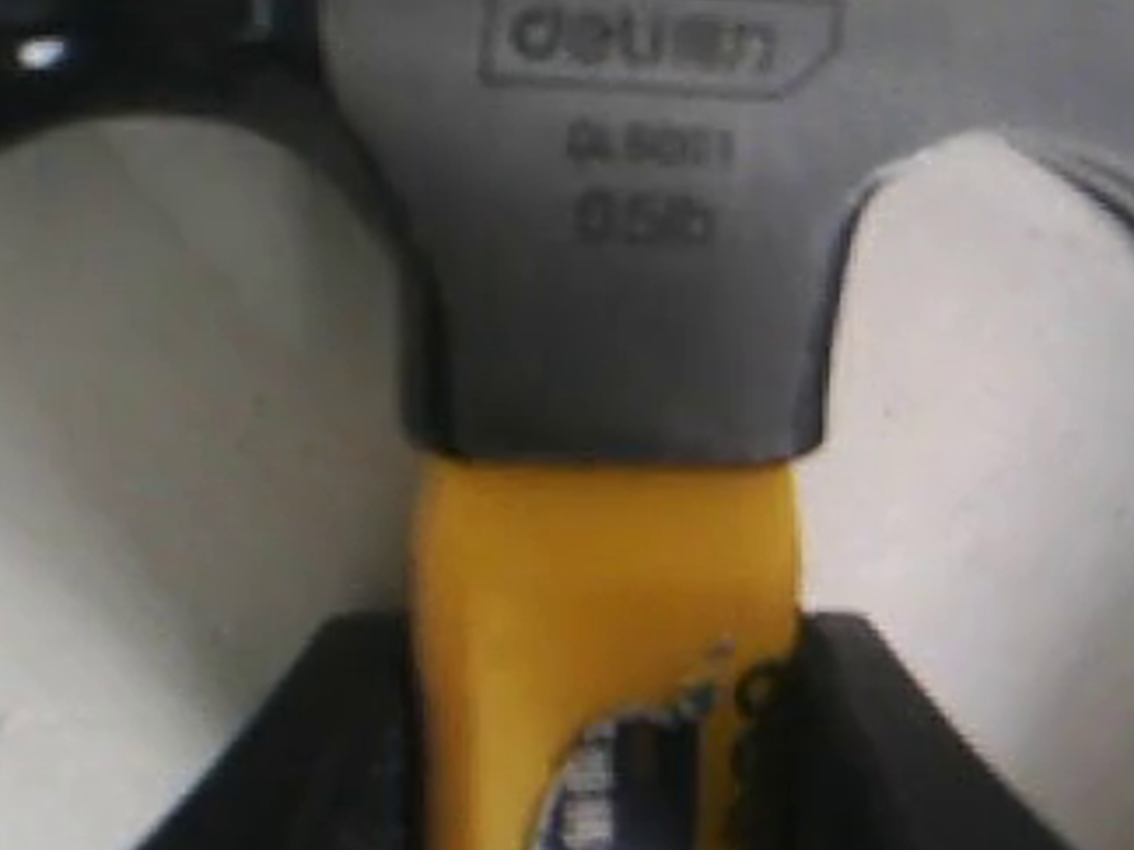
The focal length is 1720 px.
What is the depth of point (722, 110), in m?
0.090
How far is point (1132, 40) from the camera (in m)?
0.097
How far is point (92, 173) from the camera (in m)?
0.109
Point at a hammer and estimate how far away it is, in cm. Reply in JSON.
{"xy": [614, 64], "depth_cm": 8.9}
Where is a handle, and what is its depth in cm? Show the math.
Position in the image: (607, 613)
Opposite edges: (428, 830), (761, 830)
Size in pixels = 761 - 428 = 333 px
True size ≈ 2.0 cm
Distance = focal length * true size / size in pixels = 1720 * 2.0 / 333 = 10.3 cm
